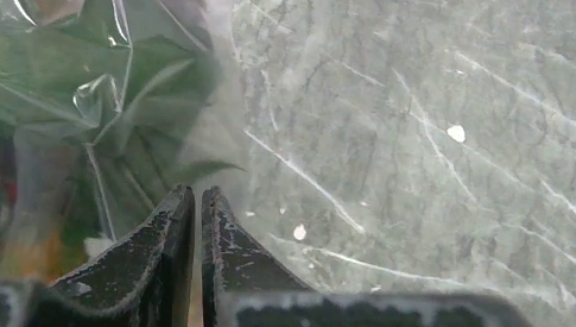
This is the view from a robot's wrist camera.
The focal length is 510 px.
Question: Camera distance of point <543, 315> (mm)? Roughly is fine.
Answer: Close to 258 mm.

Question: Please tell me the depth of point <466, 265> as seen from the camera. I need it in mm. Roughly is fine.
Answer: I'd estimate 269 mm.

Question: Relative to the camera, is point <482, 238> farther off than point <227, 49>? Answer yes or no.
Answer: no

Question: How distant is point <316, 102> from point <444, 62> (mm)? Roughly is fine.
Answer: The distance is about 83 mm.

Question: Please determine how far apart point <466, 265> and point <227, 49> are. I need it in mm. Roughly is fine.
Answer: ~191 mm

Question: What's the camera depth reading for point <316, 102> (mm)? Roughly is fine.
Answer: It's about 315 mm away.

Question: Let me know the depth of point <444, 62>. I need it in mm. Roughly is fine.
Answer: That's 326 mm.

